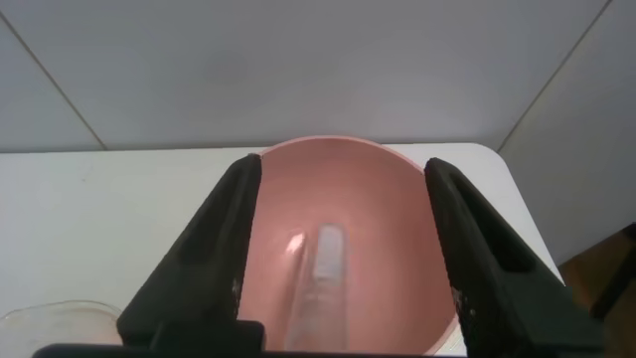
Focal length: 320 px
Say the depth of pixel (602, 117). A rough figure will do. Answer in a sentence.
Its depth is about 289 mm.
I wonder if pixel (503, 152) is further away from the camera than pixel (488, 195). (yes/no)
Yes
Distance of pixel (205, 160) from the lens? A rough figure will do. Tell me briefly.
Somewhere near 300 mm.
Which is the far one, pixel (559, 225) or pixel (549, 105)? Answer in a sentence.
Pixel (559, 225) sits farther back.
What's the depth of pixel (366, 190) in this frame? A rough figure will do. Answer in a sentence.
Its depth is about 237 mm.
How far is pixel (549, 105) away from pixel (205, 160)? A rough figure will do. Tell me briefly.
Best guess: 315 mm.
